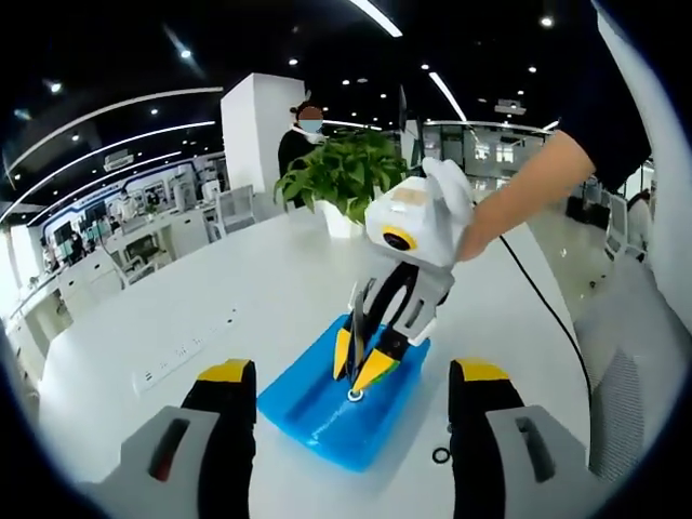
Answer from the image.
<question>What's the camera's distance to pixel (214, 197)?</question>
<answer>281 centimetres</answer>
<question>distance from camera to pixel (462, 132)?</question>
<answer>471 centimetres</answer>
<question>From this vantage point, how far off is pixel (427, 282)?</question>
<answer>19 centimetres</answer>
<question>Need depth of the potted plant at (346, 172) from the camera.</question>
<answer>54 centimetres</answer>
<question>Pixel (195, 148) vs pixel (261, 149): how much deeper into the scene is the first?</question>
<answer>149 centimetres</answer>
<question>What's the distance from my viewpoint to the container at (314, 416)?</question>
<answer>21 centimetres</answer>
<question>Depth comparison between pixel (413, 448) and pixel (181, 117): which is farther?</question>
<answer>pixel (181, 117)</answer>
